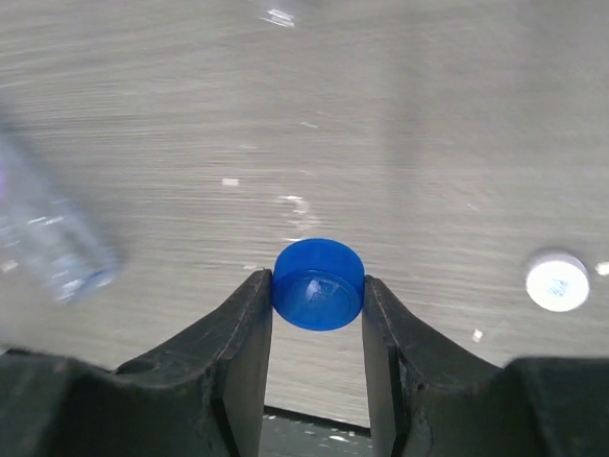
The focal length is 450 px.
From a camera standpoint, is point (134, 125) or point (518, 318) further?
point (134, 125)

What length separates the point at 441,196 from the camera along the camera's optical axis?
25.1 centimetres

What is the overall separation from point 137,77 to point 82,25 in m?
0.05

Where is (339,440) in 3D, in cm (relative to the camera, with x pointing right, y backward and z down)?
(2.8, -35.4, 16.8)

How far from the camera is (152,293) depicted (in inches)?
14.74

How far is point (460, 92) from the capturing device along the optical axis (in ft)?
0.75

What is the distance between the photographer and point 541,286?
23.7 cm

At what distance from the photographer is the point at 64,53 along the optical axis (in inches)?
12.53

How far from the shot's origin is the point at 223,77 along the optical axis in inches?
10.90

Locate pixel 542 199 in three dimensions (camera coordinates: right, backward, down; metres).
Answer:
(0.125, -0.230, -0.015)

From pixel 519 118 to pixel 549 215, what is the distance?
5.4 centimetres

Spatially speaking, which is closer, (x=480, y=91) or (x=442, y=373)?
(x=442, y=373)

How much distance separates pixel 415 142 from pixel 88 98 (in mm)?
232

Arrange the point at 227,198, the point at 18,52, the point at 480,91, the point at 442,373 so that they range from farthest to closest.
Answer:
the point at 18,52 > the point at 227,198 > the point at 480,91 > the point at 442,373

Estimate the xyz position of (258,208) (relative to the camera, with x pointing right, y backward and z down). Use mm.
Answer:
(-30, -303, -14)

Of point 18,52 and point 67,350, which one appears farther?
point 67,350

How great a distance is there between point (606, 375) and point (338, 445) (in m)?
0.36

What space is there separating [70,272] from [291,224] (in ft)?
0.57

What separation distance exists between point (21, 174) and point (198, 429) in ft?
1.15

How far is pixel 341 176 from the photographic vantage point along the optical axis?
0.27 metres

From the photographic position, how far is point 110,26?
29.5cm

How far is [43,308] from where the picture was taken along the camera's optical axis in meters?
0.44

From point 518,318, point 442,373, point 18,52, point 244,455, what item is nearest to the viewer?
point 442,373
